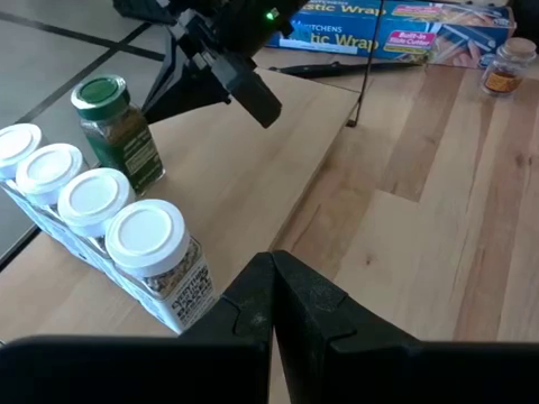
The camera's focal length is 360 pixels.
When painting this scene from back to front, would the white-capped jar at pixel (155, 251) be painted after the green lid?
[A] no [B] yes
[B]

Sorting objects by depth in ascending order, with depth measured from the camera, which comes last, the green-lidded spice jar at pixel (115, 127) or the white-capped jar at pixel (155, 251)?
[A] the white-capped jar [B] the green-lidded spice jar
[B]

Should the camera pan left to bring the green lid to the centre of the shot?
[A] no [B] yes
[B]

